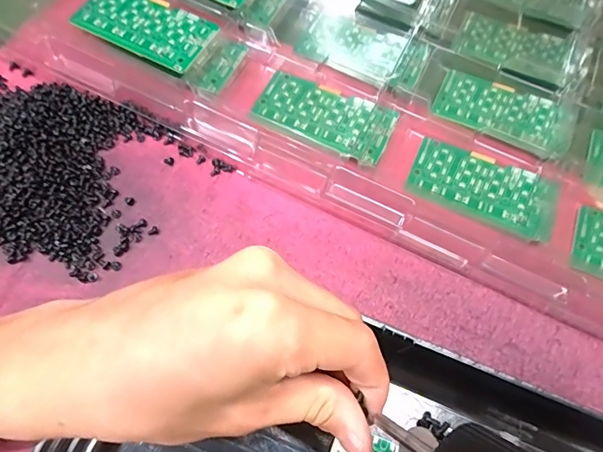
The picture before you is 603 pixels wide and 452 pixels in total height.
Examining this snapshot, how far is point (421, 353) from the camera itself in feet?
0.779

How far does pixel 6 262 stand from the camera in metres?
0.243

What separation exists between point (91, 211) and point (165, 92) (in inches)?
3.58

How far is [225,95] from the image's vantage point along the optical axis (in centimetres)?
29.0

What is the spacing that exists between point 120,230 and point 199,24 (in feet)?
0.496

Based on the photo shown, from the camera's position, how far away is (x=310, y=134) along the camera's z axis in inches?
11.18

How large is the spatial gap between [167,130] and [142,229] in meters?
0.071

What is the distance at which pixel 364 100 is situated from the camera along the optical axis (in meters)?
0.295

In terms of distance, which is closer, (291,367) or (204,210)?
(291,367)

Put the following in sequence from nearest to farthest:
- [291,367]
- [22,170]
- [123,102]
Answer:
[291,367] → [22,170] → [123,102]

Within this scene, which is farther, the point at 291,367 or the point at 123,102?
the point at 123,102

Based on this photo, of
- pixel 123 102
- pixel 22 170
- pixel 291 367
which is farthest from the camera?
pixel 123 102

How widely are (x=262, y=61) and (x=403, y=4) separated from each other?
121mm

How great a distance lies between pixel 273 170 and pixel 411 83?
4.87 inches

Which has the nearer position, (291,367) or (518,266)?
(291,367)

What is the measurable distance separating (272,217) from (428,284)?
0.104 metres

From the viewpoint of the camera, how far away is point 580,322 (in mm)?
255

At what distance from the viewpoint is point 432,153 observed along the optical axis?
289 millimetres

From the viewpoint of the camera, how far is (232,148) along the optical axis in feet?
0.920

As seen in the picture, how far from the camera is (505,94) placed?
1.028ft

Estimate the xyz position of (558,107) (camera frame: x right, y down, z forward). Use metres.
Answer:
(0.186, -0.086, 0.306)

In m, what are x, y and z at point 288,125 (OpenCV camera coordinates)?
(-0.009, -0.069, 0.288)

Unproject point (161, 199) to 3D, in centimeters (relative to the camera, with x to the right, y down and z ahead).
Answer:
(-8.8, -1.7, 26.6)
